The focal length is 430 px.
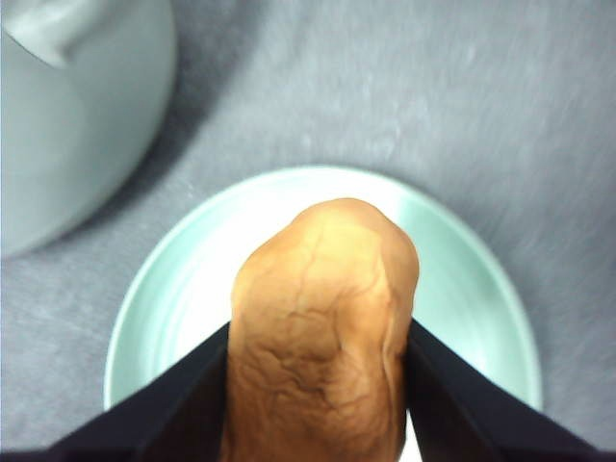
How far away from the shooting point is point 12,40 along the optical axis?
0.557ft

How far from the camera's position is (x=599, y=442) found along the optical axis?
0.191 m

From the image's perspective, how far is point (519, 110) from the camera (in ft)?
0.789

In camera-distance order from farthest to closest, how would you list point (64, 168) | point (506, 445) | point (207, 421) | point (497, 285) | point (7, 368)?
point (7, 368)
point (64, 168)
point (497, 285)
point (207, 421)
point (506, 445)

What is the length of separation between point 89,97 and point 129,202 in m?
0.083

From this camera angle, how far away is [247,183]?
9.13 inches

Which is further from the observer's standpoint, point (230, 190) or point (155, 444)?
point (230, 190)

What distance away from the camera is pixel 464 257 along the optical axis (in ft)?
0.675

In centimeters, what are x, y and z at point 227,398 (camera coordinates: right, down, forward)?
(-2.1, 4.1, 10.6)

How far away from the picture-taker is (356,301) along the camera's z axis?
97 mm

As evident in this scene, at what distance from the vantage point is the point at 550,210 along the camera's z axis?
22.3cm

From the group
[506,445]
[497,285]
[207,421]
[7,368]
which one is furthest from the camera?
[7,368]

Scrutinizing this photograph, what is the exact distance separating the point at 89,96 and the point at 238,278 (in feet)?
0.502

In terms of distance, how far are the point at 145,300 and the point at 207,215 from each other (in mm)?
56

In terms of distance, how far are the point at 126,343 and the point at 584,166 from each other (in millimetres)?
253

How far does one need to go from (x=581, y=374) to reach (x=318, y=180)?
0.155 m

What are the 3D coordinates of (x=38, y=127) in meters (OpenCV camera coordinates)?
(-0.125, -0.046, 0.196)

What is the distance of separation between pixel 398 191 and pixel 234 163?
10.9 cm

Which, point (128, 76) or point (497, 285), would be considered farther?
point (128, 76)

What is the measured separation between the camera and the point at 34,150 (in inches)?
7.91

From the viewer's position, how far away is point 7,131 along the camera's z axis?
187 mm

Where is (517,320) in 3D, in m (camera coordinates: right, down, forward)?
(0.086, 0.039, 0.188)

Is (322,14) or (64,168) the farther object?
(322,14)
